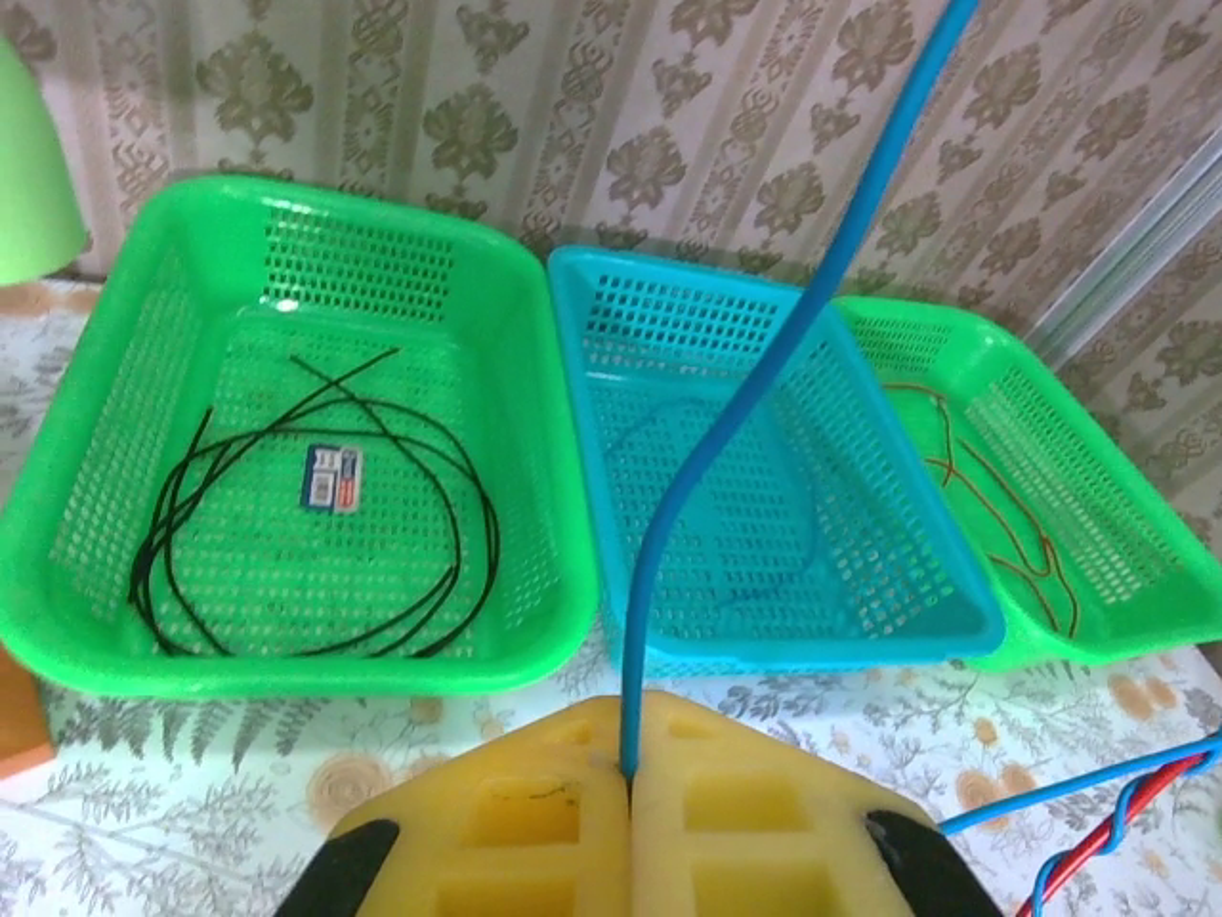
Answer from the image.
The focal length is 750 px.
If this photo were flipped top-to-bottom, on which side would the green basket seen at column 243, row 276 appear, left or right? left
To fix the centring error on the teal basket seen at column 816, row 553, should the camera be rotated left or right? right
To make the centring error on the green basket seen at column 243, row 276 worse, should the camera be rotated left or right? right
